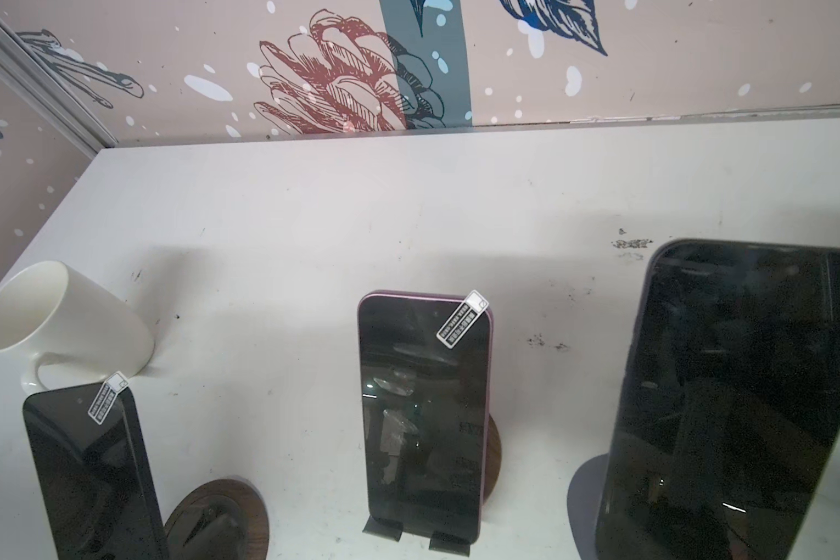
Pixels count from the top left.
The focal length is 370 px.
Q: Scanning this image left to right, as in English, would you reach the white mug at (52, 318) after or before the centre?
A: before
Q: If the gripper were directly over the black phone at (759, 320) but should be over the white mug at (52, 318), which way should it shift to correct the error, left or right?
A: left
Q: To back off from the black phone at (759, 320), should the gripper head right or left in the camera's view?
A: left
